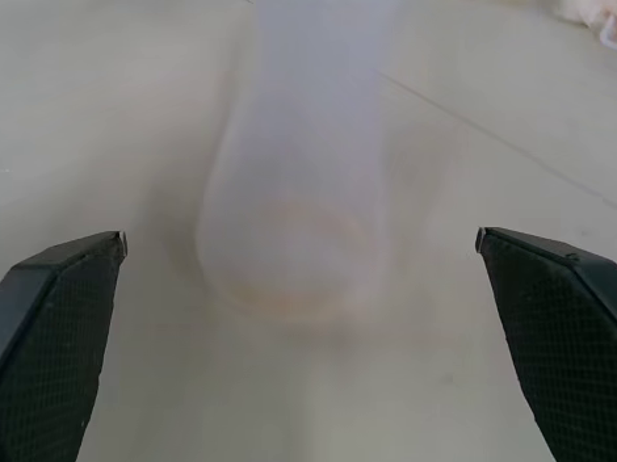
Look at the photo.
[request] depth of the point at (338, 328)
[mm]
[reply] 222mm
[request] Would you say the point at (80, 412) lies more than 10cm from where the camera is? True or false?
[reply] False
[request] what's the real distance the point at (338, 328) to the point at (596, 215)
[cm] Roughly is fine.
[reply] 18cm
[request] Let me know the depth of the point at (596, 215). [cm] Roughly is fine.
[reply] 30cm
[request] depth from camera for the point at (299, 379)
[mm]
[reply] 201mm
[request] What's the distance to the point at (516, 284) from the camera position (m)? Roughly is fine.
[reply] 0.09m
